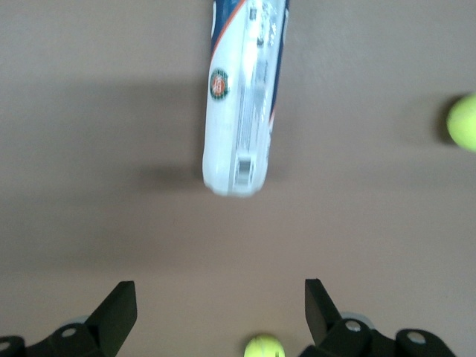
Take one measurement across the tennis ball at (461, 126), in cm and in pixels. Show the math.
Real size ≈ 5.5 cm
Edges: (461, 99), (461, 146)
Size in pixels = 146 − 99 = 47 px
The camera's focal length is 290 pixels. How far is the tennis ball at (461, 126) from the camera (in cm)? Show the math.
Depth = focal length × real size / size in pixels = 290 × 5.5 / 47 = 33.9 cm
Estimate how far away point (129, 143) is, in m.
0.36
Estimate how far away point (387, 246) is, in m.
0.42
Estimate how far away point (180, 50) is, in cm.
32.5
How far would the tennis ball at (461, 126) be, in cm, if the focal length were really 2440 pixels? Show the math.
Depth = focal length × real size / size in pixels = 2440 × 5.5 / 47 = 285.5 cm
